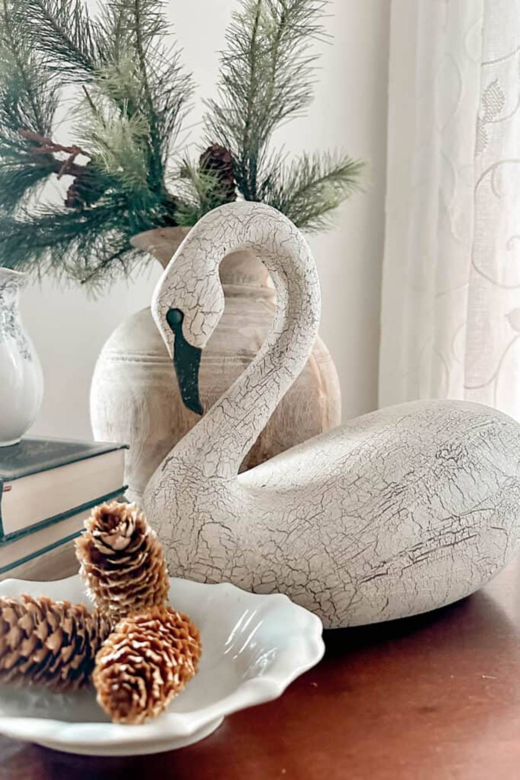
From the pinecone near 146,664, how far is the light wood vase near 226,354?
They're about 36 cm apart.
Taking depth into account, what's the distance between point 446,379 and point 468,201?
Looks like 21 cm.
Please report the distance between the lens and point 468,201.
The depth is 115 cm.
